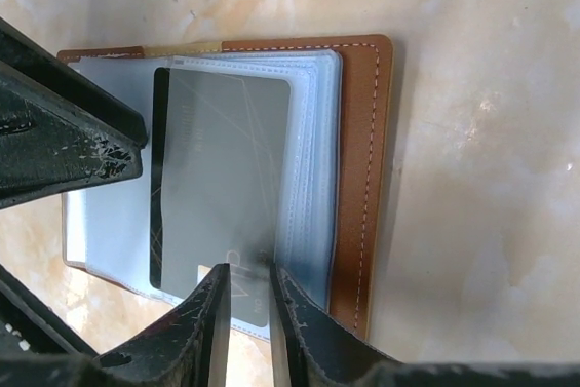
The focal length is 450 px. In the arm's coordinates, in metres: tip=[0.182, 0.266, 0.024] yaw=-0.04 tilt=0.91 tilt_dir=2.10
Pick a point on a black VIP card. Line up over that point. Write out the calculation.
Black VIP card: at (221, 113)
Spot straight below the gripper: (257, 269)
Offset right in the picture ≈ -0.012 m
Offset up in the picture ≈ 0.053 m
Picture right, in the arm's axes = (cos(yaw), sin(yaw)) = (cos(-0.04), sin(-0.04)) = (0.999, -0.040)
Picture up, in the arm's axes = (-sin(yaw), cos(yaw)) = (0.040, 0.999)
Move = offset right × picture right + offset up × picture up = -0.012 × (0.999, -0.040) + 0.053 × (0.040, 0.999) = (-0.010, 0.053) m
New position = tip + move = (0.182, 0.266) + (-0.010, 0.053) = (0.172, 0.319) m
Length of the move = √((-0.010)² + 0.053²) = 0.054 m
Already lined up (within 0.02 m)? 0.054 ≥ 0.02, so no
